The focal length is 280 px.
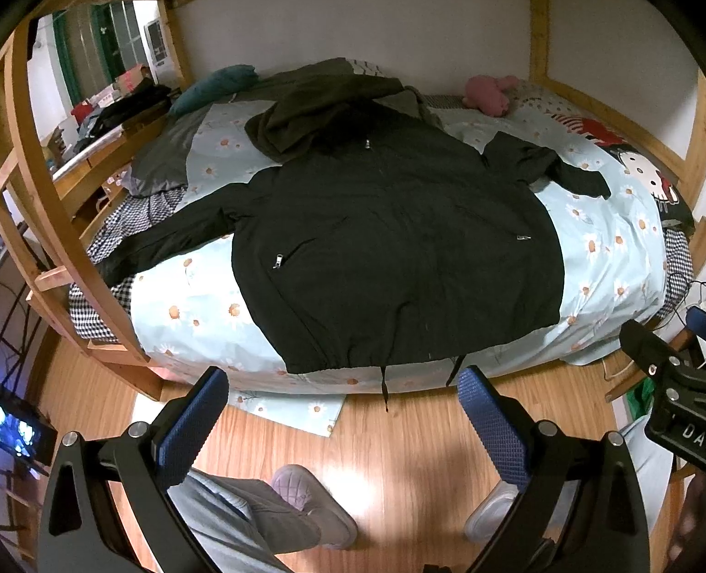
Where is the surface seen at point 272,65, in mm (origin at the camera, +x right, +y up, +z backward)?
(-395, 1124, -1047)

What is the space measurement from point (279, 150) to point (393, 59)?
0.946 metres

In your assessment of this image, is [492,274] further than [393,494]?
No

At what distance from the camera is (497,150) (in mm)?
582

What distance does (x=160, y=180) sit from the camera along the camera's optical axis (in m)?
0.693

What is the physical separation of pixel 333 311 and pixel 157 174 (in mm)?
761

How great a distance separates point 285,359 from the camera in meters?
0.408

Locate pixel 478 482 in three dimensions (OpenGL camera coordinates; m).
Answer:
(0.362, -0.551, -0.590)

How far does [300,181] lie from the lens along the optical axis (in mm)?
579

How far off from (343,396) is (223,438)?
0.417m

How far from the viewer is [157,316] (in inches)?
17.47

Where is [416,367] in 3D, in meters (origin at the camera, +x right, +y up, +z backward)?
(0.121, -0.153, -0.508)

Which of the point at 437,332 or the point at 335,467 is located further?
the point at 335,467

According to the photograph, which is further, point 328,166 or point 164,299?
point 328,166

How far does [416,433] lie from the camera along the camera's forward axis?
2.360ft

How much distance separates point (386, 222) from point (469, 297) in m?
0.191

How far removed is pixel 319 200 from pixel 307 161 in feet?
0.570

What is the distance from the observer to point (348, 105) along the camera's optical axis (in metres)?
0.647

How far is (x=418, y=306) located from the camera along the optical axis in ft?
1.392

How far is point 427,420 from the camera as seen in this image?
0.740m

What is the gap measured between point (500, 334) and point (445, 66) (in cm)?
141.9
